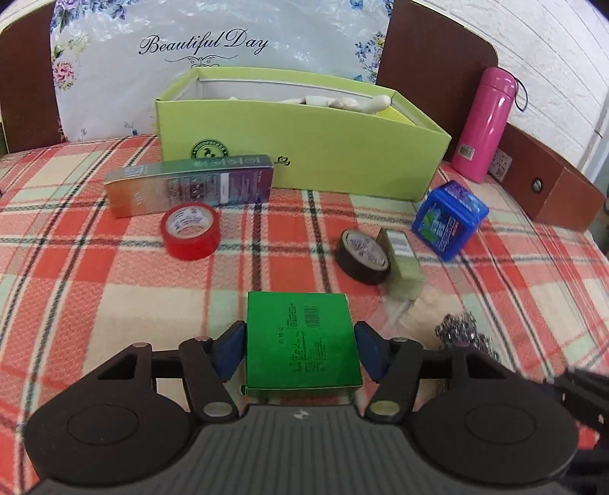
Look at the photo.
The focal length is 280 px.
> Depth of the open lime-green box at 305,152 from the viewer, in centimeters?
The camera is 24.5 cm from the open lime-green box at 305,152.
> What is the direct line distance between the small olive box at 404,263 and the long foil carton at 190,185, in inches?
~7.1 in
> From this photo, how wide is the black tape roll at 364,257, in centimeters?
My estimate is 4.6 cm.
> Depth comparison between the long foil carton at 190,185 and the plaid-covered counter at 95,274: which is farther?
The long foil carton, I'd say.
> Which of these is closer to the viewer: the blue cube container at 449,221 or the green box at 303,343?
The green box is closest.
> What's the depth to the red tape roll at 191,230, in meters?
The camera is 0.193 m from the red tape roll at 191,230.
